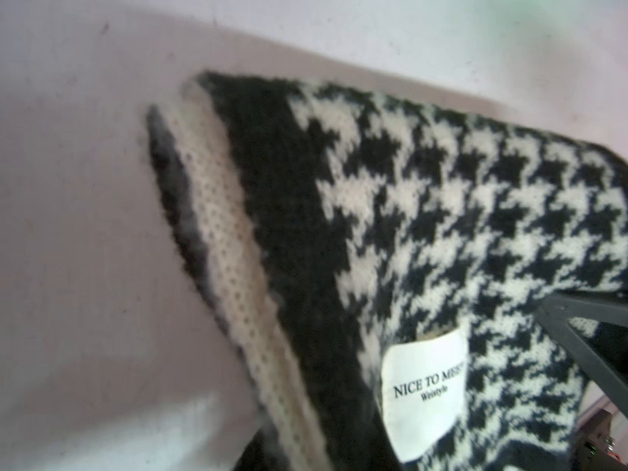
Is the distance from the camera to the point at [350, 206] smaller than the distance from the camera to the point at [468, 428]? (yes/no)
yes

How far does the camera sit from the point at [577, 263], in cm? No need to be exact. Digits only.
12

Give me the range from the camera to the point at [382, 190]. Answer in cm. No need to be exact. Digits only.
7

I'd like the distance from the camera to the point at [336, 31]. Answer in cm. No need to be exact. Digits only.
12

How far apart are the point at [280, 26] and the point at [336, 31] in real space, point to point, in cm? No need to be exact. Digits only.
3

How far are the point at [468, 428] and the point at [382, 190] from each other, in cm? No need to be exact. Digits only.
13

